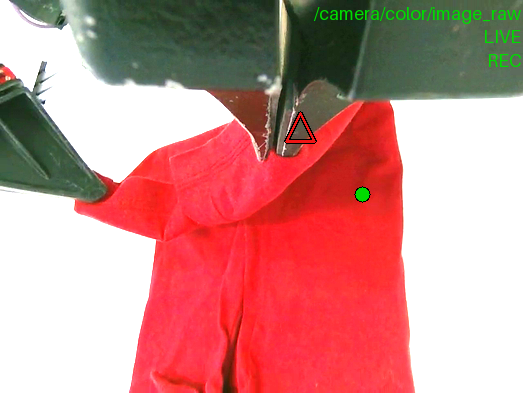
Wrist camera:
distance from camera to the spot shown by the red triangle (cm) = 9.8
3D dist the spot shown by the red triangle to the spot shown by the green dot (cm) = 13.0
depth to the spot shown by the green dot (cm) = 21.4
